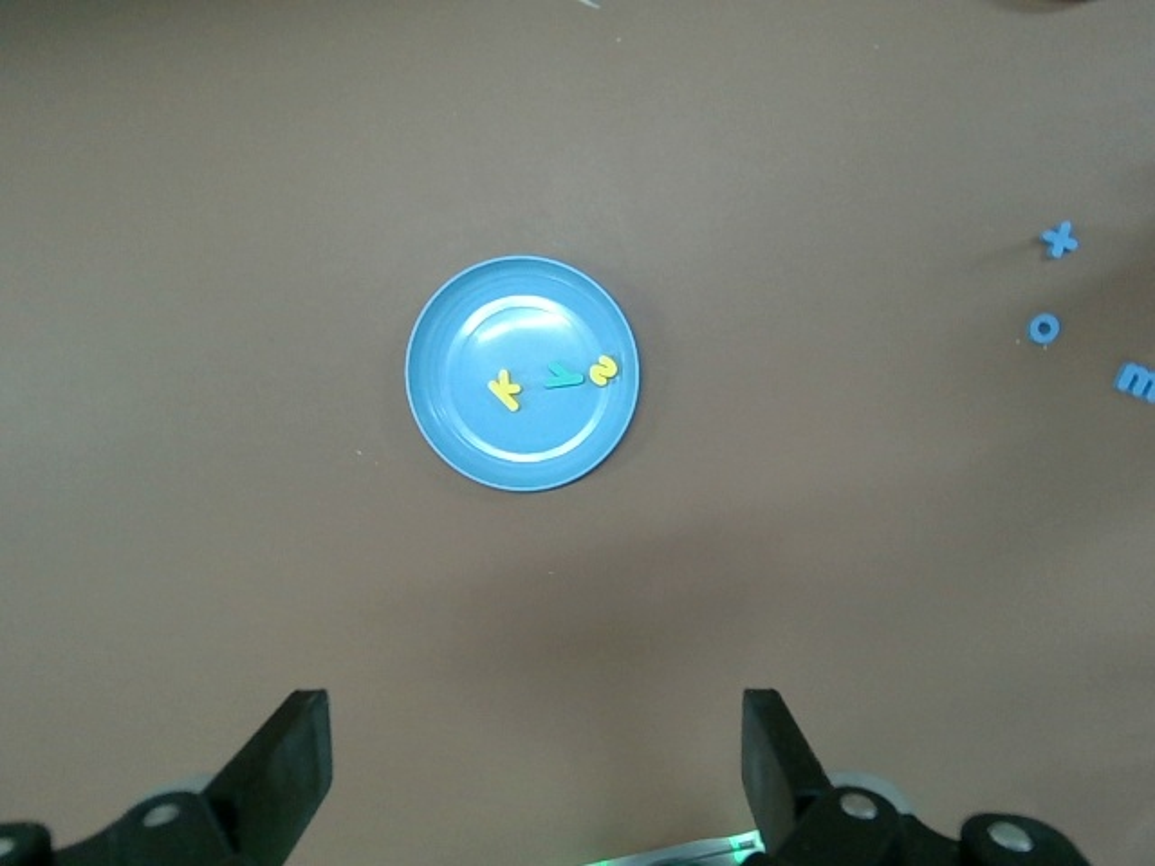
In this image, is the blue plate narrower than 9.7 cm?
No
